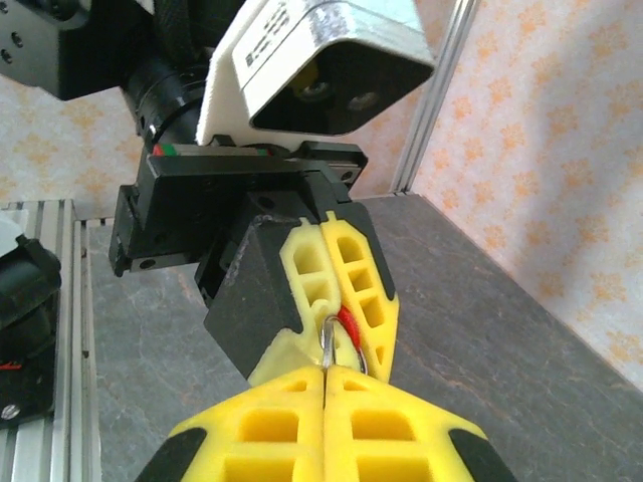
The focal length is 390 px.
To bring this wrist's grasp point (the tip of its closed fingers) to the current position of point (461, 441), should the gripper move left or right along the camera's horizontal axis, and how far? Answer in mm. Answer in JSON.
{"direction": "right", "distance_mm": 21}

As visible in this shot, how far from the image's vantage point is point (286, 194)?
140 millimetres

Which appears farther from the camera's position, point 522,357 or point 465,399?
point 522,357

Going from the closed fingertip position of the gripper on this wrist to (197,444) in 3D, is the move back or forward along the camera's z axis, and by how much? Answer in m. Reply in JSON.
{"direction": "back", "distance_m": 0.033}

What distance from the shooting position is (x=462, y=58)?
819 millimetres

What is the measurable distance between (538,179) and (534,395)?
37.3cm

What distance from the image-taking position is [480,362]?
57.3cm

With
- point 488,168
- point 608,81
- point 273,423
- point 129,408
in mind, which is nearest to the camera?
point 273,423

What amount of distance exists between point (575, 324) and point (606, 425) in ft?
0.60

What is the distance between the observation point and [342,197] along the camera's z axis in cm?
15.0

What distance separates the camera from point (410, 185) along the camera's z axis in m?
1.00

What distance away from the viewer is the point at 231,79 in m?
0.12

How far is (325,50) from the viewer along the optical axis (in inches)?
3.46

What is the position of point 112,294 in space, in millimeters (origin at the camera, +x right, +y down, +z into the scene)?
(-297, 79, 543)

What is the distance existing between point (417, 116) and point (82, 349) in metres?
0.78

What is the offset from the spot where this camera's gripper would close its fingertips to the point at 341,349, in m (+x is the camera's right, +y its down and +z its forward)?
(0.004, 0.000, 0.028)

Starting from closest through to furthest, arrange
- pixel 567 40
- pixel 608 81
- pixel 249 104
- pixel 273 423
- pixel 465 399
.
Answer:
pixel 273 423
pixel 249 104
pixel 465 399
pixel 608 81
pixel 567 40

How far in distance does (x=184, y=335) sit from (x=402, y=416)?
19.42 inches

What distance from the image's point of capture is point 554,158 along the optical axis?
0.67 meters

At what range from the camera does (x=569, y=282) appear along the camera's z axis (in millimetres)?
671

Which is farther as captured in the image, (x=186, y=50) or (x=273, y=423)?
(x=186, y=50)

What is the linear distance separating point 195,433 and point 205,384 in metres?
0.44

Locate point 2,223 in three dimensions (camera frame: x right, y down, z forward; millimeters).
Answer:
(-307, -14, 370)

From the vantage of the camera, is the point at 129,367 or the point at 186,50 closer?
the point at 186,50

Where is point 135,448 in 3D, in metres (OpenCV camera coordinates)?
(-0.193, 0.214, 0.395)

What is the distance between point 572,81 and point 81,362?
2.674 ft

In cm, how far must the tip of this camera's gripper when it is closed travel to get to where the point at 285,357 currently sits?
2.7
